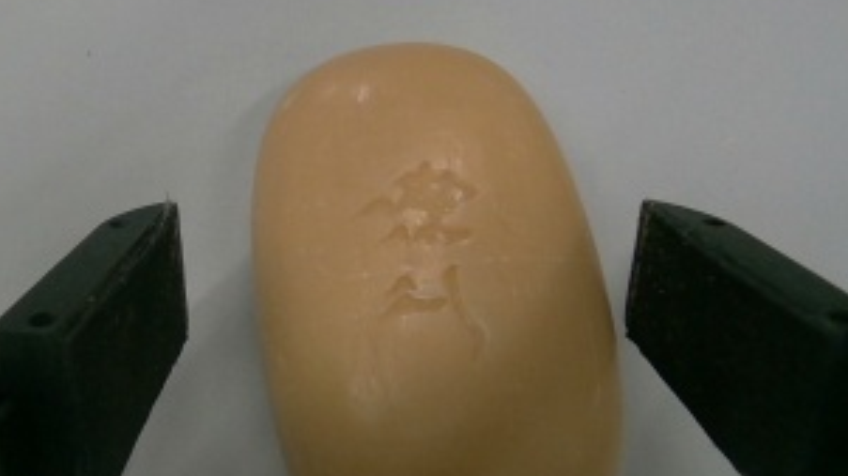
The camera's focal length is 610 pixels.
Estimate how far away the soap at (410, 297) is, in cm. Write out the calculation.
True size ≈ 5.6 cm
Opposite edges: (257, 309), (602, 283)
Apparent size = √((602 − 257)² + (309 − 283)²) = 346 px
Depth = focal length × true size ÷ apparent size = 610 × 5.6 ÷ 346 = 9.9 cm
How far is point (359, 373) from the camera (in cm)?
9.0
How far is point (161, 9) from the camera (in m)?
0.143
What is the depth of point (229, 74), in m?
0.136
